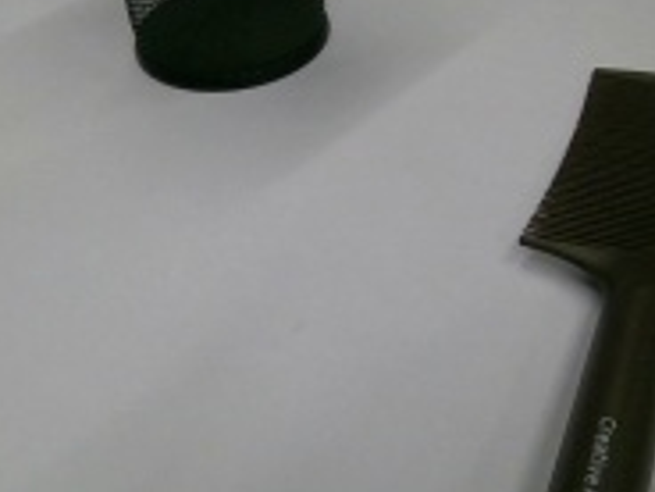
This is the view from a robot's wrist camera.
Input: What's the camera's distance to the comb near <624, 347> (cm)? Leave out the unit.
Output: 18.7
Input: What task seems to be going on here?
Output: Possibly picking up or sorting tabletop items
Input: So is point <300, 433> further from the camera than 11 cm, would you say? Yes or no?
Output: Yes
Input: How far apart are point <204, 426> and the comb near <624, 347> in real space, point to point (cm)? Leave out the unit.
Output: 10.3
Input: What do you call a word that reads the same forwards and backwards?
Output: A palindrome
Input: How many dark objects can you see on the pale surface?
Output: I can see two dark objects, both only partly in view.
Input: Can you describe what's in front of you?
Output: A pale, slightly blurry surface with a dark comb-like tool with a handle at the right edge and the rounded black end of another object at the top.
